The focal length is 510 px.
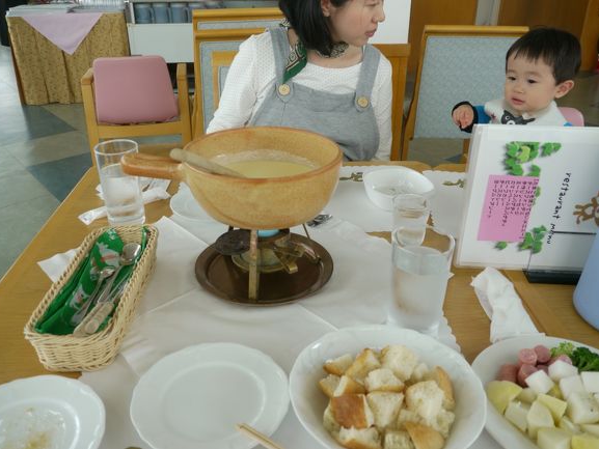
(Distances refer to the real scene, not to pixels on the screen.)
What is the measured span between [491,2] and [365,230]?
221 inches

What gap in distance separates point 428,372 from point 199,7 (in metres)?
4.35

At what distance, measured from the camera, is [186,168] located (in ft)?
2.29

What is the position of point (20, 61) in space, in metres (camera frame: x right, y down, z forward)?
(-2.31, -1.35, 4.19)

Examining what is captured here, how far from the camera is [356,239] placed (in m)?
0.98

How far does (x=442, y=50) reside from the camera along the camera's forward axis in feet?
7.56

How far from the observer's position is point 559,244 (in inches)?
34.4

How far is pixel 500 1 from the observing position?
18.4 feet

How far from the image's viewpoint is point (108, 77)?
2632 mm

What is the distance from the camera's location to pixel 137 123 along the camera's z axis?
2.86 m

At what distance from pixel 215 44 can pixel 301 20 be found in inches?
21.5

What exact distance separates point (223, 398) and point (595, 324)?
0.55m

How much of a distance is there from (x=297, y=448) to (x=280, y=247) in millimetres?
348

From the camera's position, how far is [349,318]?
769 mm

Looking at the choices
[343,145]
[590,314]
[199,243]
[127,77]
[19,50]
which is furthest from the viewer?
[19,50]

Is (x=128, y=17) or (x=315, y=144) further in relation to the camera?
(x=128, y=17)

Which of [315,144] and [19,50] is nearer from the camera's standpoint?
[315,144]

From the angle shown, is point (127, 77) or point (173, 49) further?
point (173, 49)

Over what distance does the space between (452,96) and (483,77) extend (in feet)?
0.52

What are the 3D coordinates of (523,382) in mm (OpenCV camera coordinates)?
(270, 190, 618)

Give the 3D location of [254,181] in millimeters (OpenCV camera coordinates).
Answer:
(-58, -55, 663)

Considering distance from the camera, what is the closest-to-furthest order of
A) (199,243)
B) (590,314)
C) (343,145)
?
(590,314)
(199,243)
(343,145)

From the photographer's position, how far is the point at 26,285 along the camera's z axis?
0.84 m
